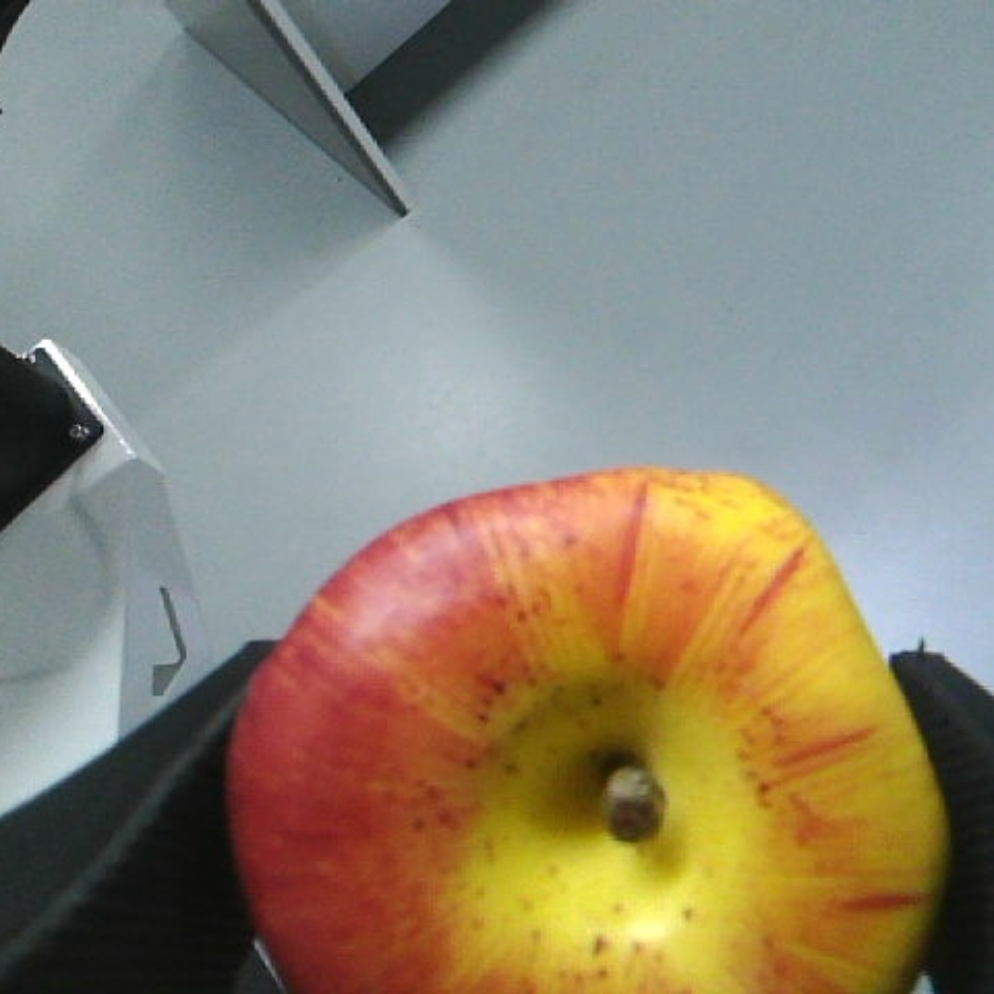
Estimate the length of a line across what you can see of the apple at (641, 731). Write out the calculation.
Actual size ~ 6.5 cm
Opposite edges: (235, 731), (916, 731)
Size in pixels = 916 - 235 = 681 px
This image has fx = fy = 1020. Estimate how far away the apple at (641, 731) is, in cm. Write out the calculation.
Distance from the camera = focal length * actual size / size in pixels = 1020 * 6.5 / 681 = 9.7 cm
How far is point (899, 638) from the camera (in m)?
1.114
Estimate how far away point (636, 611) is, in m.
0.098
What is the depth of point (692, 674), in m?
0.098
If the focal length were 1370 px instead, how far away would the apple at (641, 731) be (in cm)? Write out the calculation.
Distance from the camera = focal length * actual size / size in pixels = 1370 * 6.5 / 681 = 13.1 cm
